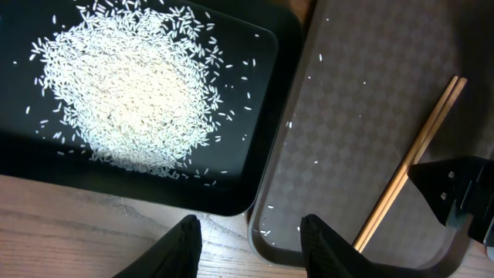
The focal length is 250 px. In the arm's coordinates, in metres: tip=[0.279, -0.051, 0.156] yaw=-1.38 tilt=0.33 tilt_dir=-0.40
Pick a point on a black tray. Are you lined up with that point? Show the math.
Black tray: at (262, 69)
Spot straight below the gripper: (217, 143)
Gap right in the image: about 0.045 m
Gap up in the image: about 0.073 m
Image right, in the arm's axes = (cos(yaw), sin(yaw)) = (cos(-1.38), sin(-1.38)) = (0.190, -0.982)
Image up, in the arm's axes = (-sin(yaw), cos(yaw)) = (0.982, 0.190)
Move = gap right * image right + gap up * image up = 0.045 * (0.190, -0.982) + 0.073 * (0.982, 0.190) = (0.080, -0.030) m
Goal = tip + move = (0.279, -0.051) + (0.080, -0.030) = (0.359, -0.081) m
Distance to move = sqrt(0.080^2 + (-0.030)^2) = 0.085 m
Lined up (within 0.02 m)? 0.085 >= 0.02, so no
